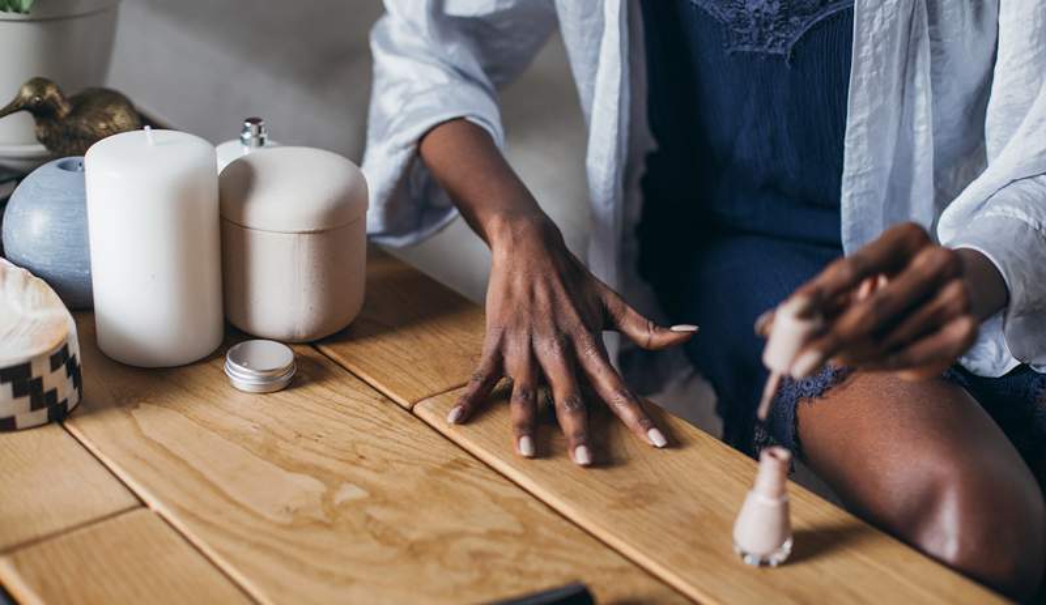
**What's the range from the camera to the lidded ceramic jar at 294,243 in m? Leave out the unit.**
1.039

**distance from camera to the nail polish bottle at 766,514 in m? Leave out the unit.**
0.890

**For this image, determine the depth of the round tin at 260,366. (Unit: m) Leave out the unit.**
1.032

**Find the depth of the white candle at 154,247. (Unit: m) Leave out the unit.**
1.005

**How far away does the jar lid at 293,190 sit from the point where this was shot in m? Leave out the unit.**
1.034

